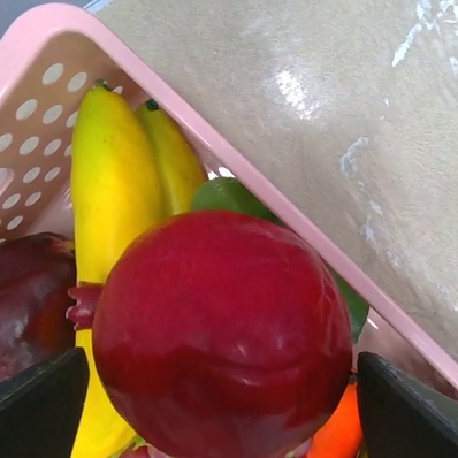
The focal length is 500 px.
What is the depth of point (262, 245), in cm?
12.0
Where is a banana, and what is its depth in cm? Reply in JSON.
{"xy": [182, 172], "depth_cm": 18.8}
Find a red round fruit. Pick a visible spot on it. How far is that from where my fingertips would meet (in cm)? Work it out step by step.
Where the fingertips would meet: at (220, 360), depth ≈ 14.8 cm
Red round fruit: at (222, 344), depth ≈ 11.2 cm
Forward = object depth - fingertip depth = 11.2 - 14.8 = -3.6 cm
Right of the fingertips ≈ 0.2 cm
Down from the fingertips ≈ -0.9 cm
Total distance = sqrt(forward^2 + right^2 + down^2) = sqrt((-3.6)^2 + 0.2^2 + (-0.9)^2) = 3.7 cm
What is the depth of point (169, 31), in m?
0.220
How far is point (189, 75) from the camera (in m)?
0.223
